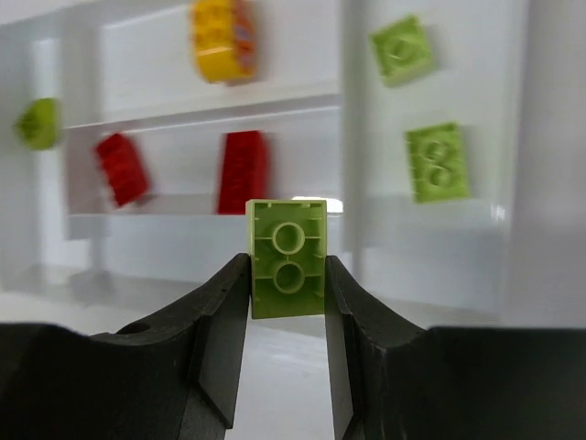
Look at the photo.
Which of the point at 461,373 or the point at 521,274 is the shorter distance from the camera? The point at 461,373.
Can you tell if the point at 322,253 is closer to the camera than the point at 570,308? Return a boolean. True
How much more remote from the camera is the point at 138,28 than the point at 282,285 in m? 0.180 meters.
Give the depth of the point at 247,48 relative to the camera. Measure in m. 0.270 meters.
If you measured straight from the point at 461,373 to the point at 322,253 with a ruler, what would you get in m? 0.118 meters.
